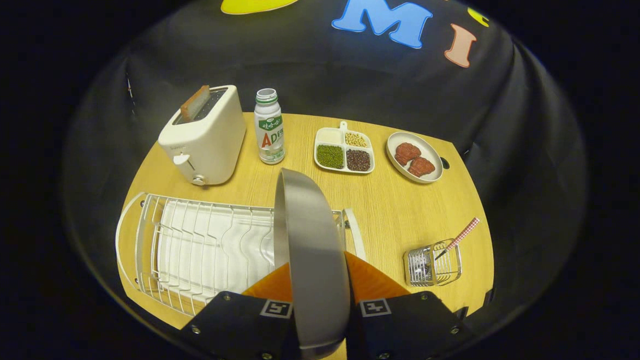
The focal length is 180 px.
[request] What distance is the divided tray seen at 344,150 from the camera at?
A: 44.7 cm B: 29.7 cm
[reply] A
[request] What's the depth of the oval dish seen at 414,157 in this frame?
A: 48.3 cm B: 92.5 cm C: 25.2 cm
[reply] A
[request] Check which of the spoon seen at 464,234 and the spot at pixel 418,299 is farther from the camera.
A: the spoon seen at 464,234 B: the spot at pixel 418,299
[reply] A
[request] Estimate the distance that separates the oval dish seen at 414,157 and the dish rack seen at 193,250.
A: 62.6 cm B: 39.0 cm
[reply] A
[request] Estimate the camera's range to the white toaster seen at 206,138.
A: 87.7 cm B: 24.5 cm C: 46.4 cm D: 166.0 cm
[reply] B
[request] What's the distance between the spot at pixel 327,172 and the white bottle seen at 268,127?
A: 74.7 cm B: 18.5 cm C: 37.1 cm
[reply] B
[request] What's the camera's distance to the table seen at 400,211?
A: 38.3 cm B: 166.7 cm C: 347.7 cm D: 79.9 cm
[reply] A
